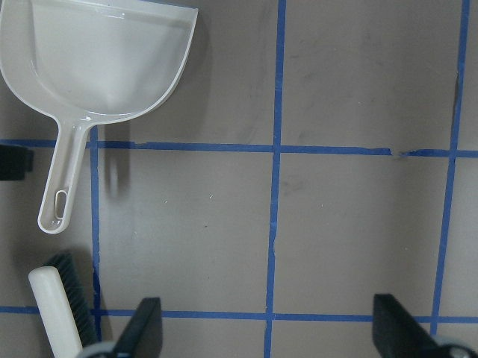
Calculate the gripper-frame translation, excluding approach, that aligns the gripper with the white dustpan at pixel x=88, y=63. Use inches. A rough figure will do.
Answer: In its own frame, the gripper should go toward the white dustpan at pixel x=88, y=63 by 8 inches left and 7 inches up.
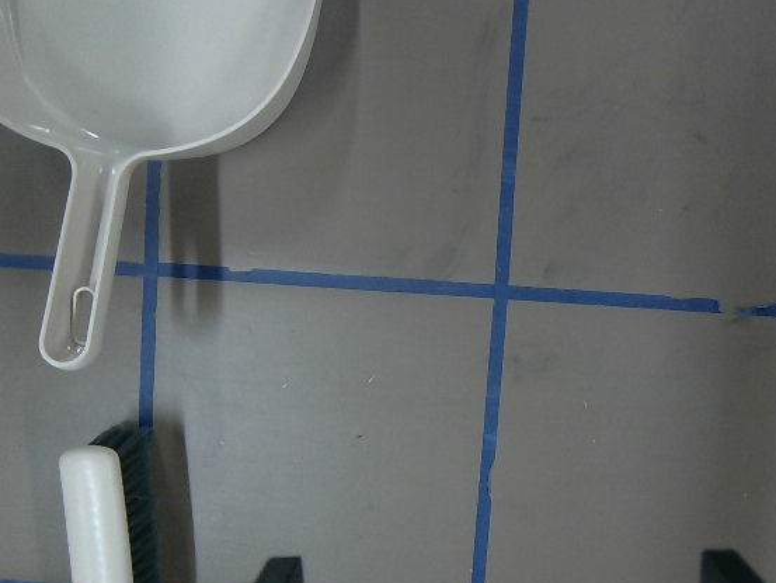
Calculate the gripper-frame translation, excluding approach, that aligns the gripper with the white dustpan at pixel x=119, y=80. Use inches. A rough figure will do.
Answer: In its own frame, the gripper should go toward the white dustpan at pixel x=119, y=80 by 9 inches left and 8 inches up.
